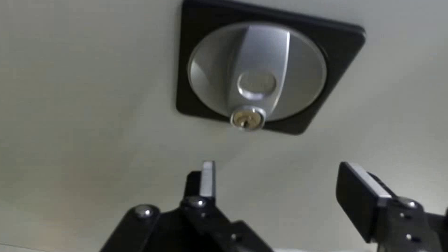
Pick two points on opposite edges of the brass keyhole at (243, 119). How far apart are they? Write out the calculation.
Real size ≈ 2.1 cm
Edges: (230, 119), (264, 119)
Size in pixels = 264 − 230 = 34 px
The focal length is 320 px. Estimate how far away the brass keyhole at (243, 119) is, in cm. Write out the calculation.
Depth = focal length × real size ÷ size in pixels = 320 × 2.1 ÷ 34 = 19.8 cm
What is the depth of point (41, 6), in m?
0.180
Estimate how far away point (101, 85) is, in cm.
22.1
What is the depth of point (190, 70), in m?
0.200
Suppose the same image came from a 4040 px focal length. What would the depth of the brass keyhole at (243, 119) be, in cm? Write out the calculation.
Depth = focal length × real size ÷ size in pixels = 4040 × 2.1 ÷ 34 = 249.5 cm
